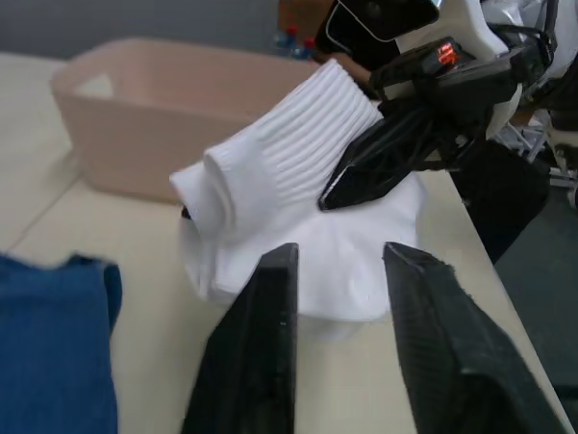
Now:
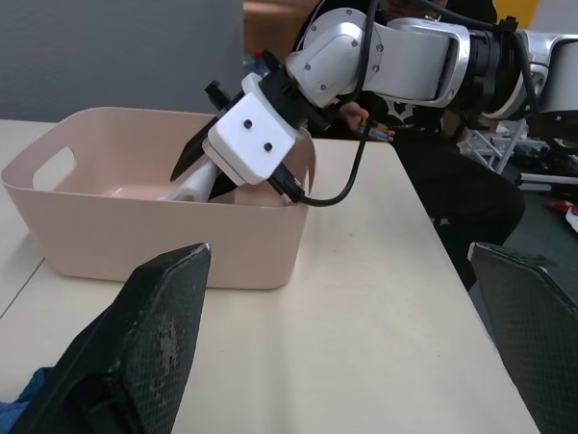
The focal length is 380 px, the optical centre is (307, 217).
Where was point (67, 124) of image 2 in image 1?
[107, 52]
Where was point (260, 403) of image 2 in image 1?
hidden
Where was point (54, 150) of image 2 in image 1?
[95, 73]
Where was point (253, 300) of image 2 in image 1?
hidden
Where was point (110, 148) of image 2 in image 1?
[145, 82]
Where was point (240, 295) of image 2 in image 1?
hidden
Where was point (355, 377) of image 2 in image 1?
hidden
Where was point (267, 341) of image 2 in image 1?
hidden
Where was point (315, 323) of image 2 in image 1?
hidden
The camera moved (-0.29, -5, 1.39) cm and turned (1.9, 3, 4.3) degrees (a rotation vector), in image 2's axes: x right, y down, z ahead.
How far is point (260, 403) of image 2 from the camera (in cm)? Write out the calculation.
In image 1: hidden, so can't triangulate
Estimated depth ≈ 25.1 cm
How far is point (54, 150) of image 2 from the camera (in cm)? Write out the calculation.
In image 1: (95, 73)
Lens distortion: small
Without the rotation = (95, 73) rotated by (-1.9, -3, -4.3) degrees = (61, 100)
Parallax in y = 100 - 150 = -50 px
Pixels from centre = 100 - 217 = -117 px
Depth = (focal length · move down - pixels from centre · move ahead) / parallax = (380 · (-5) - (-117) · 1.39) / (-50) = (-1900 - (-162.63)) / (-50) = -1737.37 / (-50) = 34.7 cm
